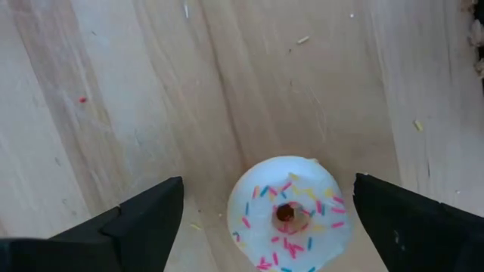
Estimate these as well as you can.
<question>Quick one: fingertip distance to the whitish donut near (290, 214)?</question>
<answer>roughly 2 cm</answer>
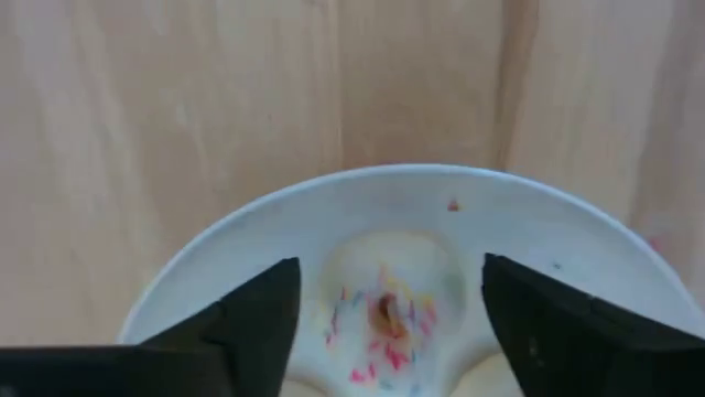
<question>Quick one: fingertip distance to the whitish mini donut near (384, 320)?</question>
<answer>roughly 3 cm</answer>
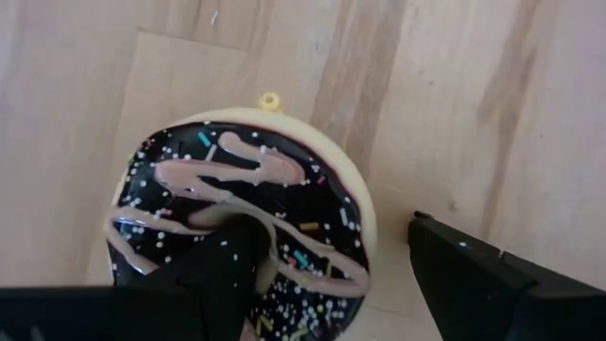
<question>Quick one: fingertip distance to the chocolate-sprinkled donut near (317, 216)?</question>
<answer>roughly 3 cm</answer>
